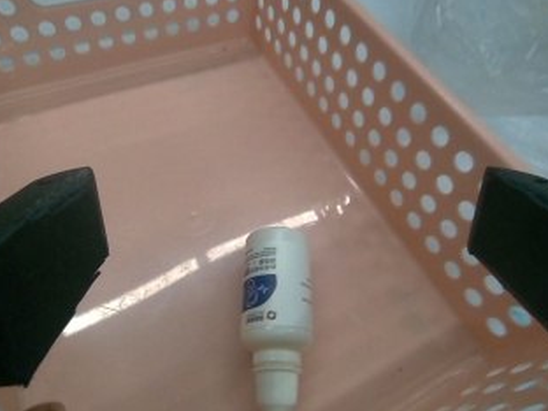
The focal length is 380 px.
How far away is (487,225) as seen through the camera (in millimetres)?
84

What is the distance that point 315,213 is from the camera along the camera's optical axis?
217mm

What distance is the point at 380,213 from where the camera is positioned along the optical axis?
21.7 centimetres

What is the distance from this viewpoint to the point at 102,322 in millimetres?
175

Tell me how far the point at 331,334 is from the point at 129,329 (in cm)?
9.5

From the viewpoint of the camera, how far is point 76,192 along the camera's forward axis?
71 millimetres

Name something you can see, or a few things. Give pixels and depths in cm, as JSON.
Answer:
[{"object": "small white bottle", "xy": [274, 292], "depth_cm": 15.9}]

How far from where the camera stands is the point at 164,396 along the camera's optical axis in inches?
6.39

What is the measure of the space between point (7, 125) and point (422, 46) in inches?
11.87

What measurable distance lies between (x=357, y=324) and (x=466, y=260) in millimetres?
58

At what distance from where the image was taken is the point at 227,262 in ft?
0.645

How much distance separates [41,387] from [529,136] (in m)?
0.322

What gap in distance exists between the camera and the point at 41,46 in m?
0.228

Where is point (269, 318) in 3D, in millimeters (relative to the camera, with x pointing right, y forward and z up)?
(-2, 154, -46)

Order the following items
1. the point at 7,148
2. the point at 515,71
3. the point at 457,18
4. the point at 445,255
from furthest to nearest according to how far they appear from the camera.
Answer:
the point at 457,18
the point at 515,71
the point at 7,148
the point at 445,255

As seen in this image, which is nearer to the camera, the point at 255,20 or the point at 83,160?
the point at 83,160

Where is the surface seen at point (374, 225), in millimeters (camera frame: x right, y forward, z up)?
(57, 216, -11)

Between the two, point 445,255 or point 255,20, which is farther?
point 255,20
